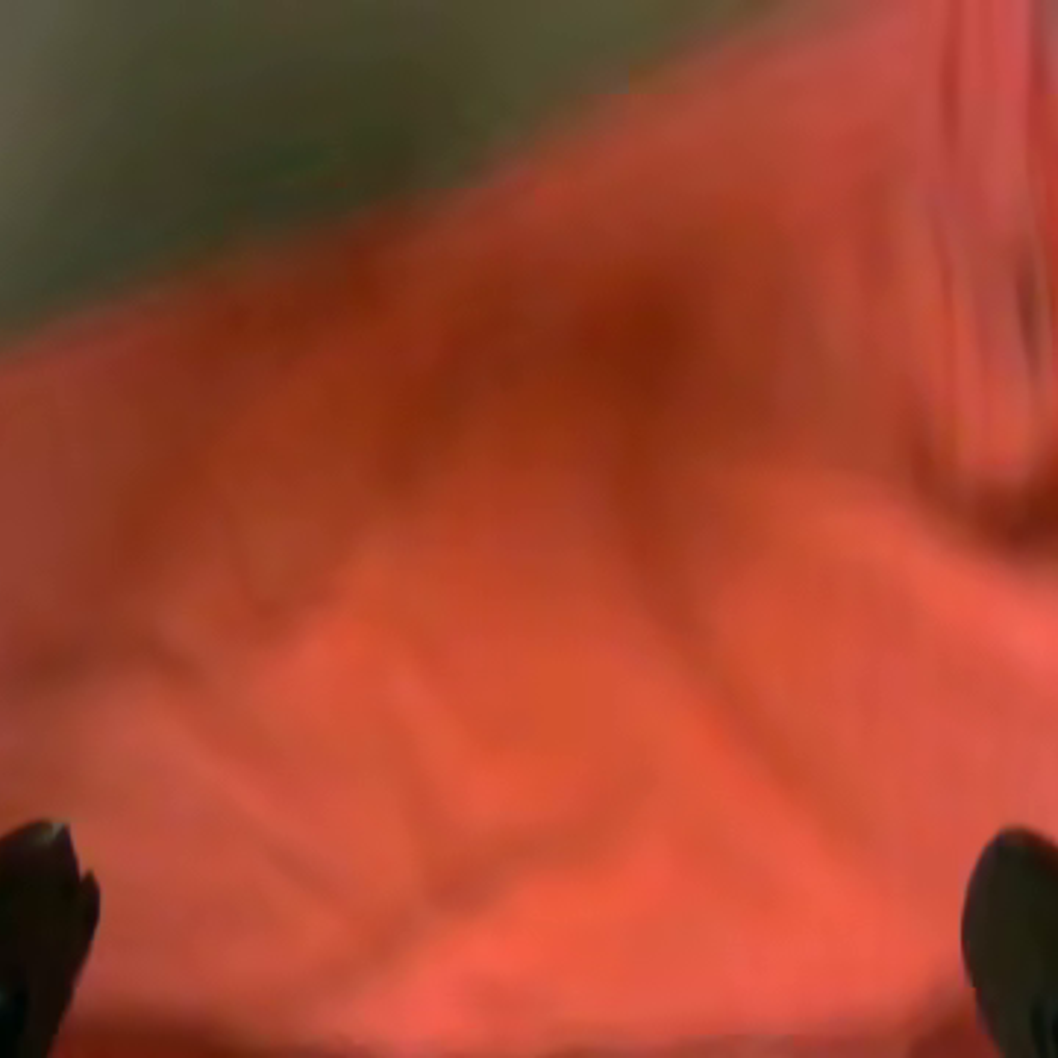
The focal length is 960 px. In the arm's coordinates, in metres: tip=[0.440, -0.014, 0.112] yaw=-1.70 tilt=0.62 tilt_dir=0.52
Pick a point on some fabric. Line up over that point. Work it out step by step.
Fabric: pixel (512, 571)
Spot straight below the gripper: (752, 716)
Gap right in the image ≈ -0.057 m
Gap up in the image ≈ 0.031 m
Image right, in the arm's axes = (cos(yaw), sin(yaw)) = (cos(-1.70), sin(-1.70)) = (-0.129, -0.992)
Image up, in the arm's axes = (-sin(yaw), cos(yaw)) = (0.992, -0.129)
Move = gap right × image right + gap up × image up = -0.057 × (-0.129, -0.992) + 0.031 × (0.992, -0.129) = (0.038, 0.053) m
Target = tip + move = (0.440, -0.014) + (0.038, 0.053) = (0.478, 0.039) m
Length of the move = √(0.038² + 0.053²) = 0.065 m
Already lined up (within 0.02 m)? 0.065 ≥ 0.02, so no
